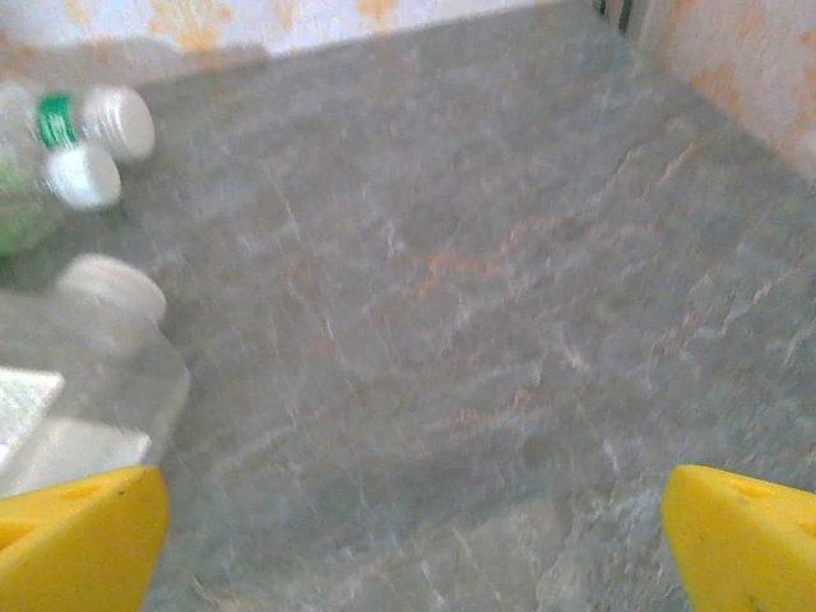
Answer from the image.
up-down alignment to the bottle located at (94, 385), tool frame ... Down 0.9 inches
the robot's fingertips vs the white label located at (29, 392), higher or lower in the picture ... Lower
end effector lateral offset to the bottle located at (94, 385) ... Left 4.1 inches
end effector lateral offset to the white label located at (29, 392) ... Left 4.7 inches
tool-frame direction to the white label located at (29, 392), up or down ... Down
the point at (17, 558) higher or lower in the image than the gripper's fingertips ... Lower
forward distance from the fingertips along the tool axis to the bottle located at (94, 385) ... 2.5 inches
